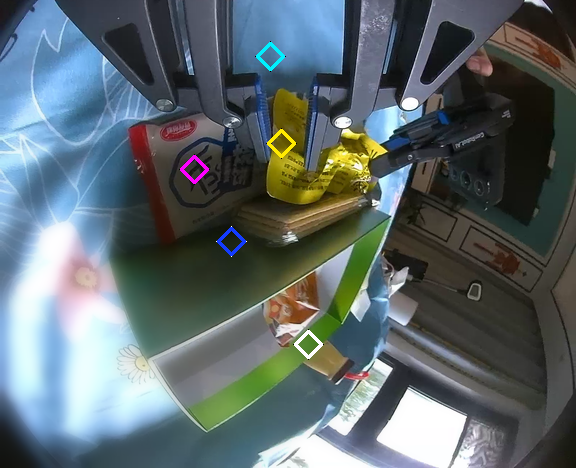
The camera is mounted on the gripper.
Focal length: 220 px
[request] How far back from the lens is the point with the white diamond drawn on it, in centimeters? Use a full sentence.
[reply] Looking through the camera, the point with the white diamond drawn on it is about 28.8 cm away.
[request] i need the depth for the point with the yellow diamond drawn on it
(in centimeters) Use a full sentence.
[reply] The camera sees the point with the yellow diamond drawn on it at a depth of 12.5 cm.
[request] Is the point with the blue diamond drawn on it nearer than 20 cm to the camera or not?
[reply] Yes.
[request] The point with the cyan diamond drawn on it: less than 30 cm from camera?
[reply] Yes.
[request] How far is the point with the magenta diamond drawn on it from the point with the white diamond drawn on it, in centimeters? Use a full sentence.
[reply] The point with the magenta diamond drawn on it and the point with the white diamond drawn on it sit about 28.4 cm from each other.
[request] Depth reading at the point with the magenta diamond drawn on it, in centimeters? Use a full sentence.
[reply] The picture puts the point with the magenta diamond drawn on it at a depth of 10.8 cm.
